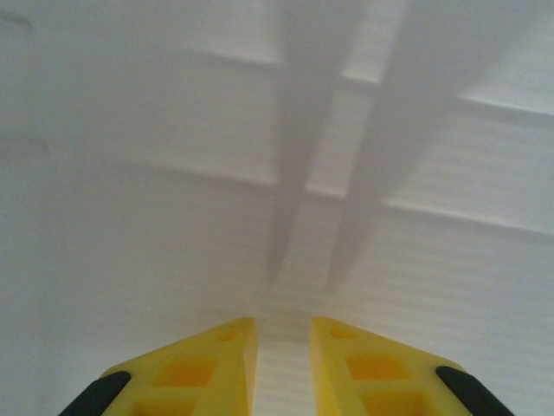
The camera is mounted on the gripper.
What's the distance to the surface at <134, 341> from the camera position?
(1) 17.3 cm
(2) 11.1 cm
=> 2
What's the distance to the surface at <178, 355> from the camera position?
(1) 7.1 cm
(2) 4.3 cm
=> 1
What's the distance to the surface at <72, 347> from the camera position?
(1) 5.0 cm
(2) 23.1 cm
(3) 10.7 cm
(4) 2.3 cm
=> 3
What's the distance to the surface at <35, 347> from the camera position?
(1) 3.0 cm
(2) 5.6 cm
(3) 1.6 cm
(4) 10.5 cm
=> 4
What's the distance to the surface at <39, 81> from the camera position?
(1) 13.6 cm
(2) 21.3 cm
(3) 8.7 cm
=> 3
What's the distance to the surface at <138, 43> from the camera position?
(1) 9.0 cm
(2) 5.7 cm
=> 1
